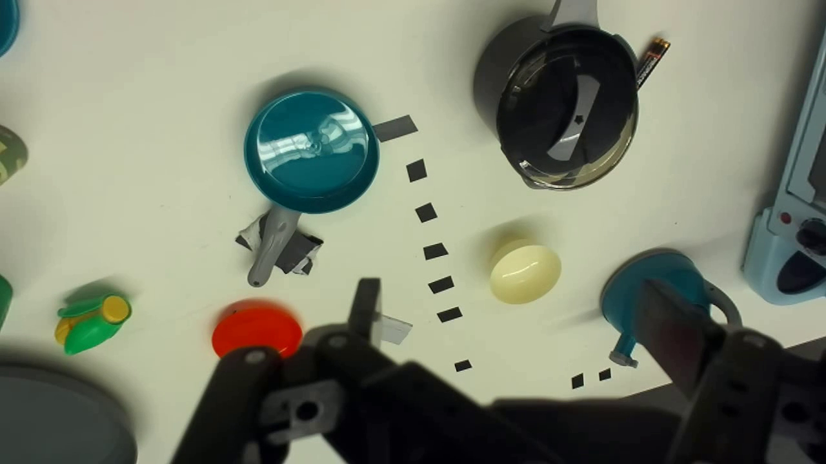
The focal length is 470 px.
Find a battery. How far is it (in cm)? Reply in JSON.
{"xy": [652, 61], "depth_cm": 42.9}
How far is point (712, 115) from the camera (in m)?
0.48
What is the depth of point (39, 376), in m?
0.49
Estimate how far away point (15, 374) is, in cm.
48.3
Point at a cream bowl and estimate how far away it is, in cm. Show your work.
Pixel: (526, 274)
Endpoints: (492, 268), (560, 274)
Span in the image = √((560 − 492)² + (274 − 268)²) = 68 px
Physical span ≈ 7.6 cm
Distance = focal length × physical span / span in the image = 470 × 7.6 / 68 = 52.5 cm
